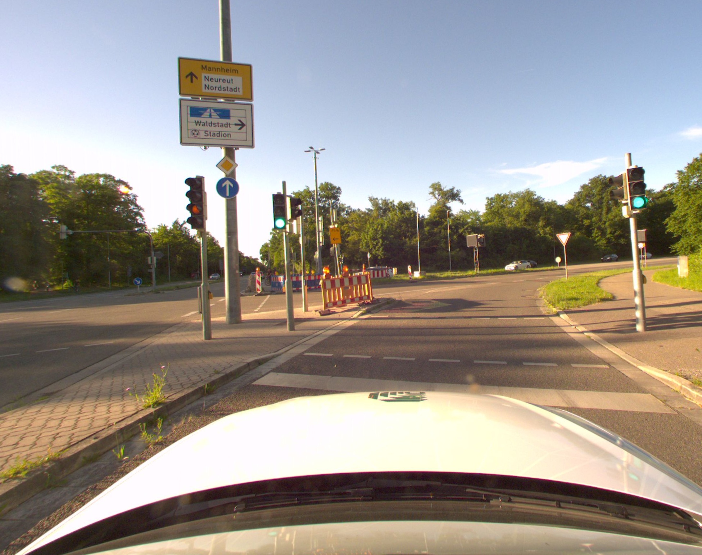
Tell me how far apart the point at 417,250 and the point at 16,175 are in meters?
57.2

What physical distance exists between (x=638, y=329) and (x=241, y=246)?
9755 mm

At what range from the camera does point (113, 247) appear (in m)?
65.7

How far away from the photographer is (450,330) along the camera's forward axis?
24.8 feet

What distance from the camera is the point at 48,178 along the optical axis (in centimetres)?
6098

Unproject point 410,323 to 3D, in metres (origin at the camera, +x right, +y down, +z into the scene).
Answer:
(1.53, 1.13, 8.64)

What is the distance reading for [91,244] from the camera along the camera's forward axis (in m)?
61.2

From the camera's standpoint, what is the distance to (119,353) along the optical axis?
733 centimetres

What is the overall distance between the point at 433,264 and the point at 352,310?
164 ft

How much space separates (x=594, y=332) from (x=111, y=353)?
9.43m

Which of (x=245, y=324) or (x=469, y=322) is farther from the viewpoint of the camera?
(x=245, y=324)

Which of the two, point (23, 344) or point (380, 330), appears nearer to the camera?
point (380, 330)

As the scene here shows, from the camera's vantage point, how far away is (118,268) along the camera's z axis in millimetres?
78915

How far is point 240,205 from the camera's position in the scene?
403 inches

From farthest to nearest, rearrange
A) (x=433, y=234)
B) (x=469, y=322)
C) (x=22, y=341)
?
(x=433, y=234)
(x=22, y=341)
(x=469, y=322)

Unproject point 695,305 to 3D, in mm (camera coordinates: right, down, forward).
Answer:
(8690, 728, 7830)

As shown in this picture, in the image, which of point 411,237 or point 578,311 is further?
point 411,237

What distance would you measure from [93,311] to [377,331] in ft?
48.5

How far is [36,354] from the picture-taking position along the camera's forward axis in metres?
7.64

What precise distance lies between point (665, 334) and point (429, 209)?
65.1 metres

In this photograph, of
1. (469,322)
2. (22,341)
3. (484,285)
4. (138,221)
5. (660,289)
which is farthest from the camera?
(138,221)

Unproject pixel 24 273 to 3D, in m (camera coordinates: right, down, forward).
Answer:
(-43.12, -0.73, 52.62)

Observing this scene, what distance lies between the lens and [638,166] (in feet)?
19.4
